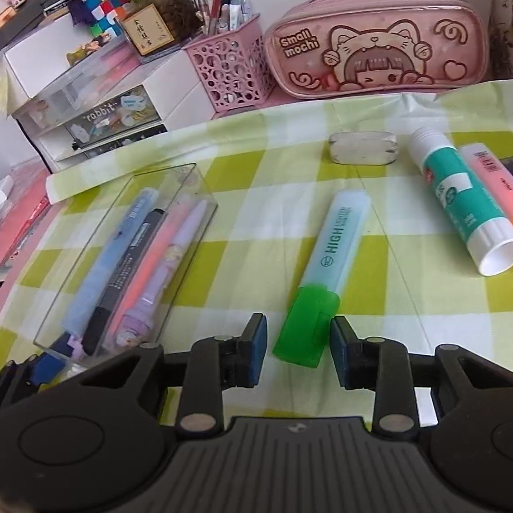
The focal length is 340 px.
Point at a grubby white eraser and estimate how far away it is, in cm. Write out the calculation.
Location: (362, 147)
Edges: (329, 148), (398, 148)
Span in pixels = 398 - 329 = 69 px
Actual span ~ 5.1 cm
Distance = focal length * actual span / span in pixels = 340 * 5.1 / 69 = 25.1 cm
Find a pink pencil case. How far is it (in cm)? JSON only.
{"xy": [377, 46], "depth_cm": 27.2}
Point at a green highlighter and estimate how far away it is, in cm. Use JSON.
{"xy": [330, 255], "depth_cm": 18.8}
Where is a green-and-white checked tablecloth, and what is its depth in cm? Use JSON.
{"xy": [452, 314], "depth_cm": 15.6}
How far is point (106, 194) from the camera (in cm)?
34.9
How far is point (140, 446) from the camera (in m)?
0.05
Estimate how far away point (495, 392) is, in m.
0.06
